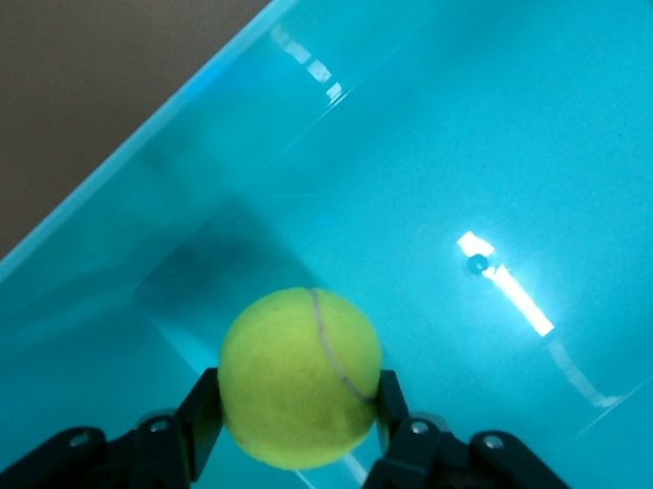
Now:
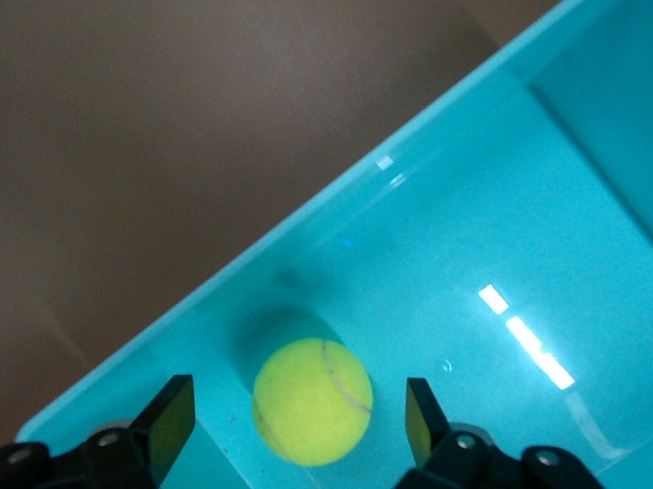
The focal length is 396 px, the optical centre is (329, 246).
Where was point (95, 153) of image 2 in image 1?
[44, 47]
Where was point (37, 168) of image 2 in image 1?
out of view
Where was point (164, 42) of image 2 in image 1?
out of view
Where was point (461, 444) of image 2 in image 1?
on the gripper
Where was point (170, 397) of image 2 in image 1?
on the gripper
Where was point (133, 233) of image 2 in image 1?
[103, 146]
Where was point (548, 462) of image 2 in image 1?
on the gripper
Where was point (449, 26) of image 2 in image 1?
out of view
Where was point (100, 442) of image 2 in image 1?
on the gripper
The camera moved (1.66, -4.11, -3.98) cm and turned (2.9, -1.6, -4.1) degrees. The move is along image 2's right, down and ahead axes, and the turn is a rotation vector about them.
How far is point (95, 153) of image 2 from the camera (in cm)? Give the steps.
Match in image 1: (44, 47)
Lens distortion: small
With the camera's turn undone = (44, 47) rotated by (-2.9, 1.6, 4.1) degrees = (81, 56)
Parallax in y = 56 − 153 = -97 px
Pixels from centre = 56 − 246 = -190 px
Depth = (focal length × move down − pixels from centre × move ahead) ÷ parallax = (396 × (-4.11) − (-190) × (-3.98)) ÷ (-97) = (-1627.56 − 756.2) ÷ (-97) = -2383.76 ÷ (-97) = 24.6 cm
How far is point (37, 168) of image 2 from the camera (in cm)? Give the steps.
Match in image 1: out of view, so can't triangulate
Depth ≈ 24.6 cm
